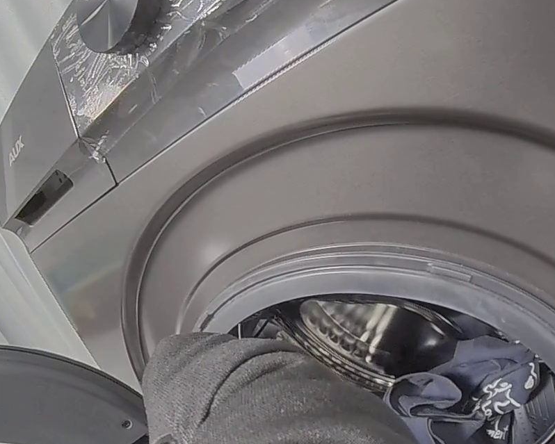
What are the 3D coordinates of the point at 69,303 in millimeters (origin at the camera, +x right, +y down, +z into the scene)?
(-222, 89, 341)

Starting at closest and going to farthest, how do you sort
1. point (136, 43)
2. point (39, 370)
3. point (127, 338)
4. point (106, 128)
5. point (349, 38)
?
point (349, 38) < point (136, 43) < point (106, 128) < point (39, 370) < point (127, 338)

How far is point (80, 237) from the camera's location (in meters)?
0.277

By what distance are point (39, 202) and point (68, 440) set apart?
0.221 m

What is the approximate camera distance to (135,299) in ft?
0.950

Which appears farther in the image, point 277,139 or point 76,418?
point 76,418

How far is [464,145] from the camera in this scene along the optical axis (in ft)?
0.486

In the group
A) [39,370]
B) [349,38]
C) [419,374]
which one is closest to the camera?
[349,38]

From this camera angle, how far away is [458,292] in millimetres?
171

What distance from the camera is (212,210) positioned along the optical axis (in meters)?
0.219

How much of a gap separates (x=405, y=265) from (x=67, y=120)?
229mm

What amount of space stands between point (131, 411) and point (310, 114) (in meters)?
0.297

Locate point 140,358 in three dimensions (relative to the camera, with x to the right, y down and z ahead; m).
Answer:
(-0.131, 0.137, 0.324)

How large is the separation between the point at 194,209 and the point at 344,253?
9.5cm

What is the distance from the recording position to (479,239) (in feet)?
0.542

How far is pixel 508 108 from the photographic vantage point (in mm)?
132

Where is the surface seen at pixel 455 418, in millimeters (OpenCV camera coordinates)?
(211, 215, 369)

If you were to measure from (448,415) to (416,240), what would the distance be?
0.316 meters

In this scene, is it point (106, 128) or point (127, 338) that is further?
point (127, 338)

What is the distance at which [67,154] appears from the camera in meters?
0.227

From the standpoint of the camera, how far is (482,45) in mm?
126

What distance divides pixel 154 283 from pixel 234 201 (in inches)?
4.38

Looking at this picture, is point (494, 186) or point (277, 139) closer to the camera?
point (494, 186)
